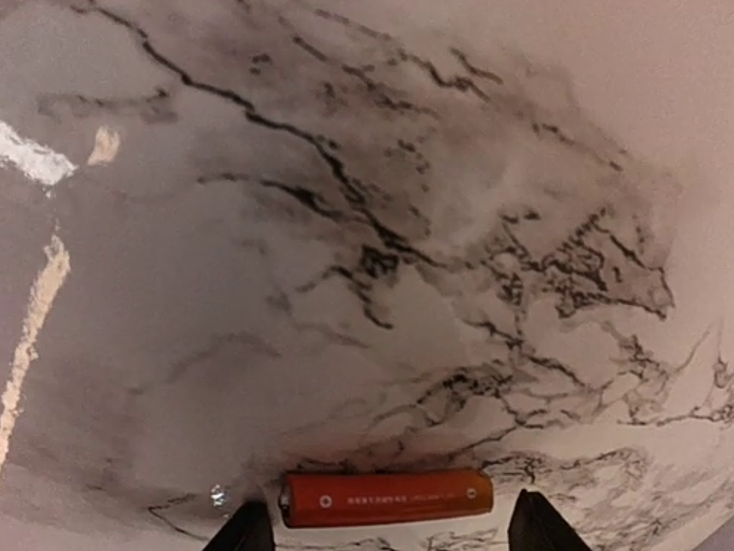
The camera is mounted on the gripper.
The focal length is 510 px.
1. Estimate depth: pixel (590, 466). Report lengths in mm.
roughly 122 millimetres
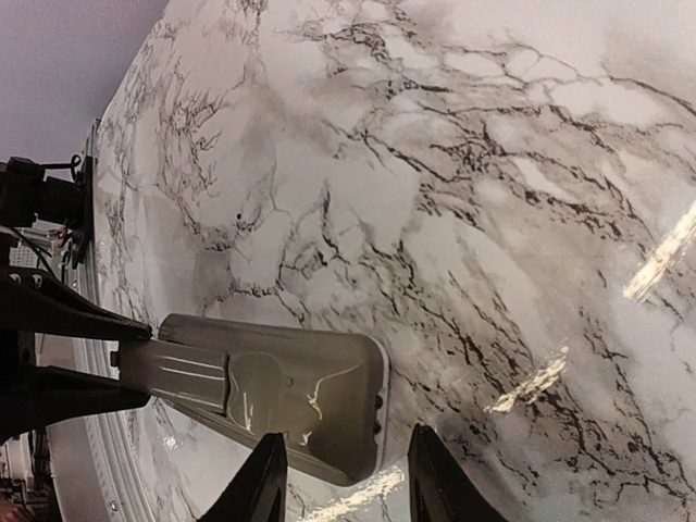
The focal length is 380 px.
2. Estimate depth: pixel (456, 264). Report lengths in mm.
roughly 106 millimetres
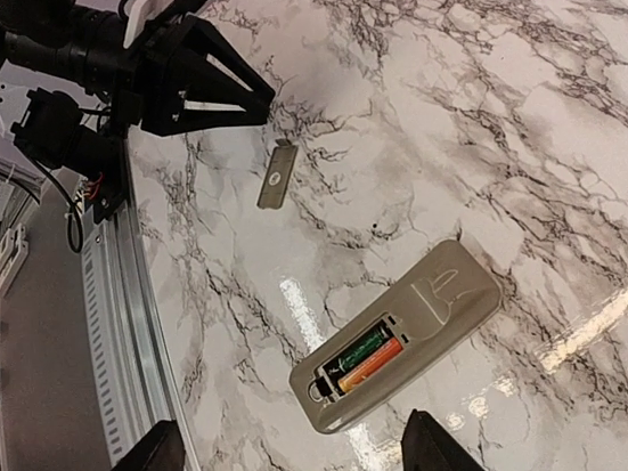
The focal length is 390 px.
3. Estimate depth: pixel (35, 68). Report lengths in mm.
roughly 213 millimetres
